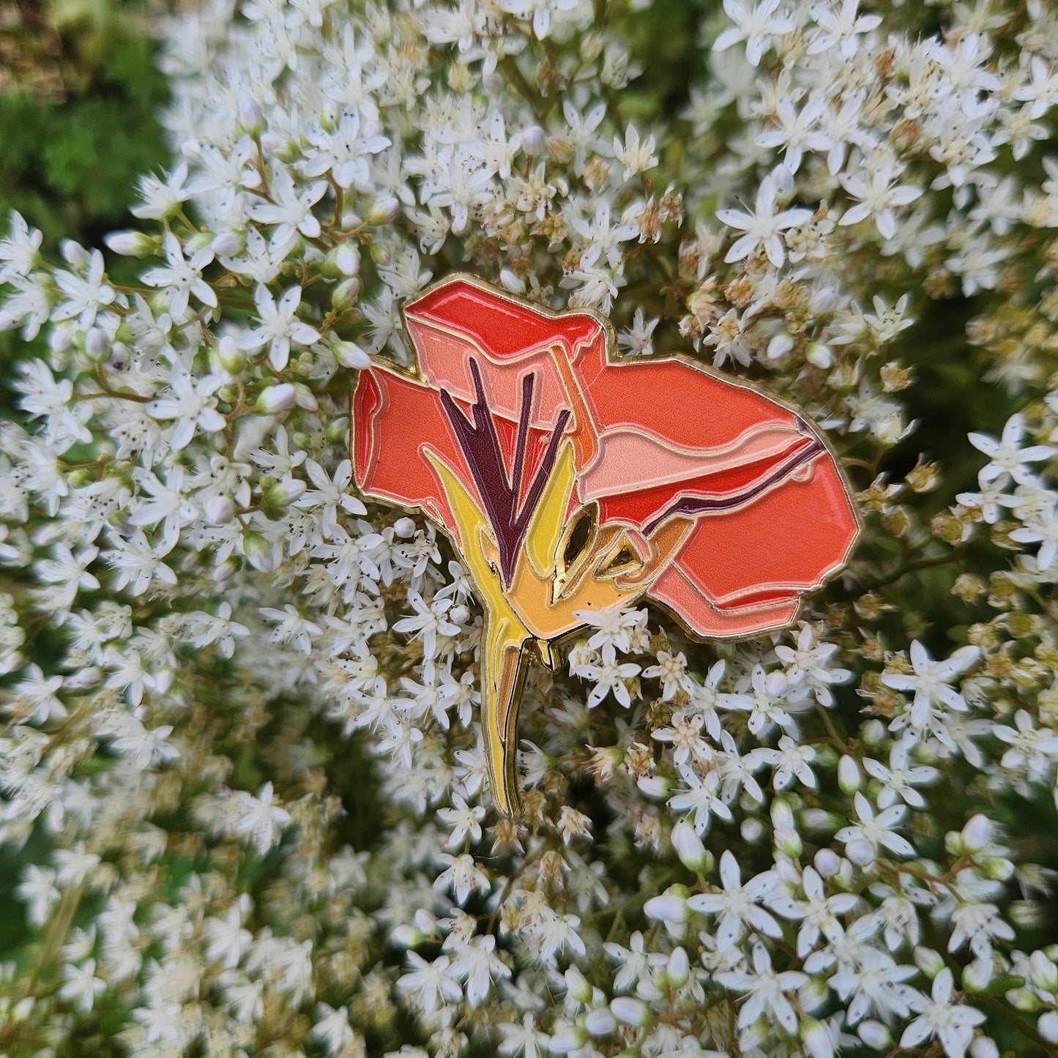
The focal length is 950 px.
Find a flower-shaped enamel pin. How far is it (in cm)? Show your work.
Pixel: (594, 482)
Endpoints: (352, 398), (835, 572)
Apparent span = √((835 − 352)² + (572 − 398)²) = 513 px
True span ≈ 4.7 cm
Distance from the camera = focal length × true span / apparent span = 950 × 4.7 / 513 = 8.7 cm
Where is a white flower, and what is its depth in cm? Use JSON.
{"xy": [737, 903], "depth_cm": 8.4}
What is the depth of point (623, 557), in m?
0.089
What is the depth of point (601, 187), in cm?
9.1
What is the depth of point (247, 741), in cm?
11.3
